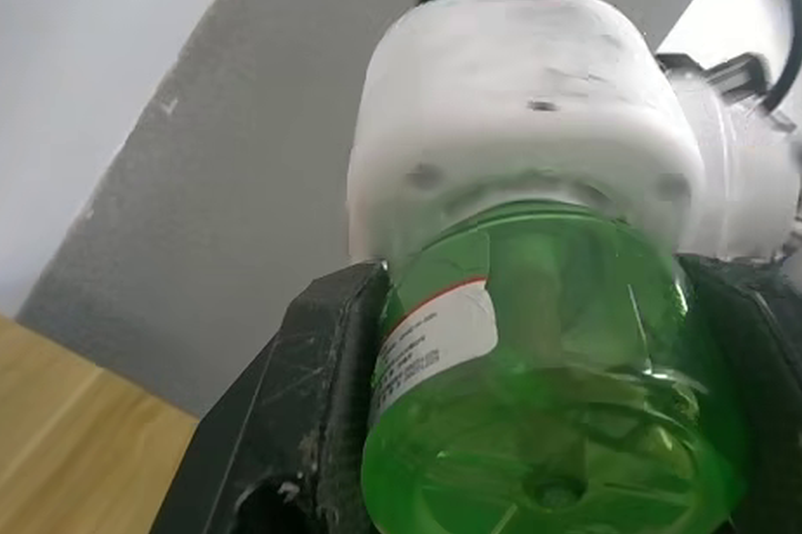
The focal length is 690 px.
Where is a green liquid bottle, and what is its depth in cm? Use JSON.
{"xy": [556, 441], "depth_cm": 7.1}
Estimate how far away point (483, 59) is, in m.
0.106
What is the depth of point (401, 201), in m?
0.100
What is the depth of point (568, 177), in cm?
9.7
